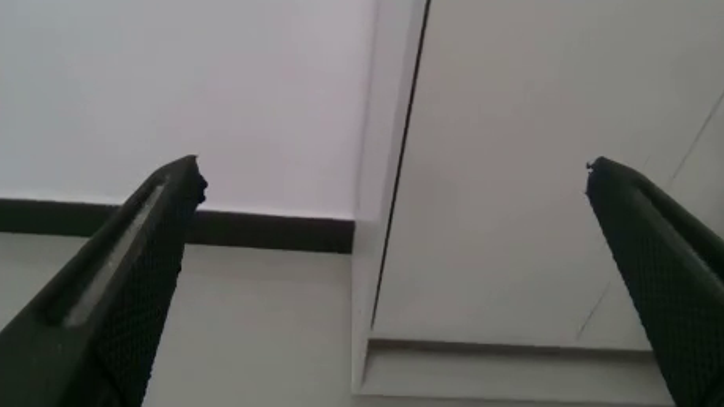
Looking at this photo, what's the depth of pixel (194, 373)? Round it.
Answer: 30 inches
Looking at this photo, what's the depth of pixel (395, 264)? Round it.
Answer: 23 inches
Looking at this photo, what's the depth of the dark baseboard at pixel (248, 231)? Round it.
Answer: 36 inches
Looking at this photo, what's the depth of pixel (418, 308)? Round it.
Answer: 25 inches
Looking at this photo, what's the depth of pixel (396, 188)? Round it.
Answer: 20 inches
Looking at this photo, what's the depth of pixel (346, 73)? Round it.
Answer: 29 inches
